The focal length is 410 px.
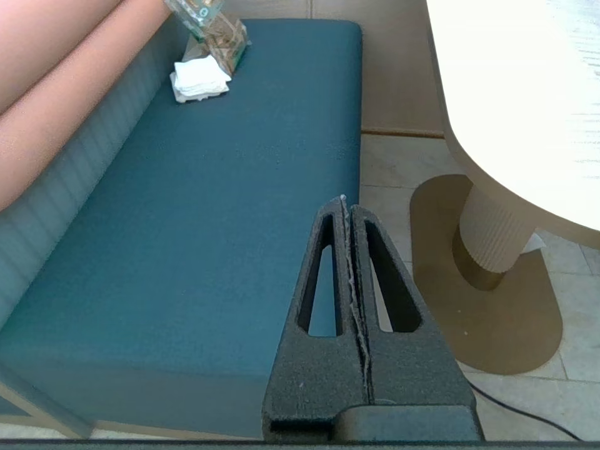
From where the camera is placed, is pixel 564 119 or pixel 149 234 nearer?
pixel 564 119

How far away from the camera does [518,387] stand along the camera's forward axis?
1001 millimetres

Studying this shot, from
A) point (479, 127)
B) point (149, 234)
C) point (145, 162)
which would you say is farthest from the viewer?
point (145, 162)

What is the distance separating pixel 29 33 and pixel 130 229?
337 mm

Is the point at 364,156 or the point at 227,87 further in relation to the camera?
the point at 364,156

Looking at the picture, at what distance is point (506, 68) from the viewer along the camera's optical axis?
507mm

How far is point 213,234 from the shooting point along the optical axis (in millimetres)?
737

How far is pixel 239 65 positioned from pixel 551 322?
1123 millimetres

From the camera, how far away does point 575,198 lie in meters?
0.351

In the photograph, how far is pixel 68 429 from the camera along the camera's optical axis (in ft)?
2.658

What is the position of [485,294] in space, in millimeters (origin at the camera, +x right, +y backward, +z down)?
(534, -1152, 197)

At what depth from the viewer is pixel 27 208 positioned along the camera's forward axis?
26.44 inches

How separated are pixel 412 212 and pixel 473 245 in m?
0.316

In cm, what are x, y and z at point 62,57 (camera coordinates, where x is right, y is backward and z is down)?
(-38.9, -67.3, -27.5)

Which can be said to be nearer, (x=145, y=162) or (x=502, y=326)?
(x=145, y=162)

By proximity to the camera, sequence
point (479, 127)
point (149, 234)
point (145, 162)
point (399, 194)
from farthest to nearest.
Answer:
point (399, 194)
point (145, 162)
point (149, 234)
point (479, 127)

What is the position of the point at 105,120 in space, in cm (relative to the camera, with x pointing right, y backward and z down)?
(-41.4, -87.7, -22.3)

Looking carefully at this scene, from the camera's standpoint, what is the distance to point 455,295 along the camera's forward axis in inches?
45.34

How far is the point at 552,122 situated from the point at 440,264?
84.5cm

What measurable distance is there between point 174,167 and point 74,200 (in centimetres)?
20.1

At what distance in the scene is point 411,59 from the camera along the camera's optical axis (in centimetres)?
151.4

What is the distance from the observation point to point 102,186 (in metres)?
0.838

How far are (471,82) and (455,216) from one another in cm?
93.3
